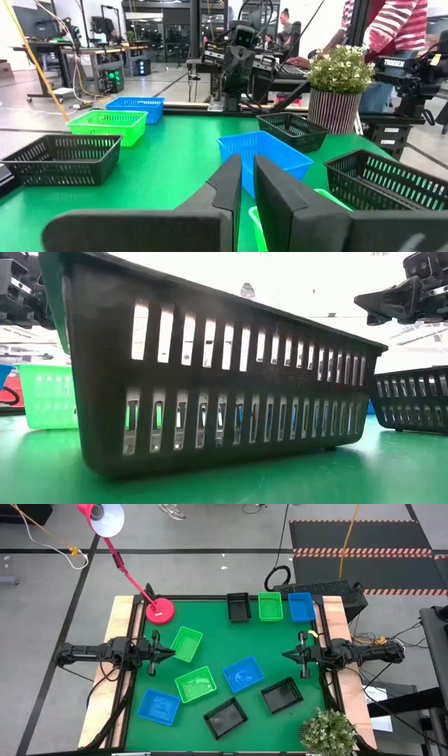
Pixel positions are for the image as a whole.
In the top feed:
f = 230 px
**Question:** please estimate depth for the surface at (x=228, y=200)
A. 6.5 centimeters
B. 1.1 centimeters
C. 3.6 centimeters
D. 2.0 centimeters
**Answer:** A.

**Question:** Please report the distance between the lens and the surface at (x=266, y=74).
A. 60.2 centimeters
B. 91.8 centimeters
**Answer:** A.

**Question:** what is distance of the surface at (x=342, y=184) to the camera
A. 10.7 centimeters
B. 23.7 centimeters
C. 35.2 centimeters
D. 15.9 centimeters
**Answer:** C.

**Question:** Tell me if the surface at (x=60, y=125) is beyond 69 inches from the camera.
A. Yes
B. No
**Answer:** A.

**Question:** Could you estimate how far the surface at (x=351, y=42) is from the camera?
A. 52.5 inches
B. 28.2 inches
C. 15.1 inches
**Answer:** B.

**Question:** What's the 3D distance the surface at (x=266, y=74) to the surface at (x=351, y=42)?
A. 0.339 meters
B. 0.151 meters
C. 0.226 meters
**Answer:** A.

